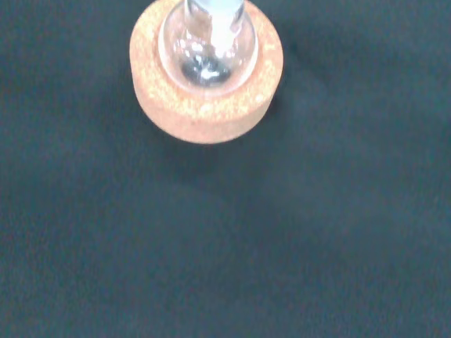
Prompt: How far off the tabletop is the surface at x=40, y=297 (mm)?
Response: Its height is 0 millimetres.

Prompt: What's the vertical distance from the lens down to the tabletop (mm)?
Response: It's 239 millimetres up.

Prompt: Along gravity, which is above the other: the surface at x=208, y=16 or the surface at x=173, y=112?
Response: It's the surface at x=208, y=16.

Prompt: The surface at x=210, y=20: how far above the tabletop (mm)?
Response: Its height is 61 millimetres.

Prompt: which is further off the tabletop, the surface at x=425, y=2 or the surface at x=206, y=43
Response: The surface at x=206, y=43 is higher.

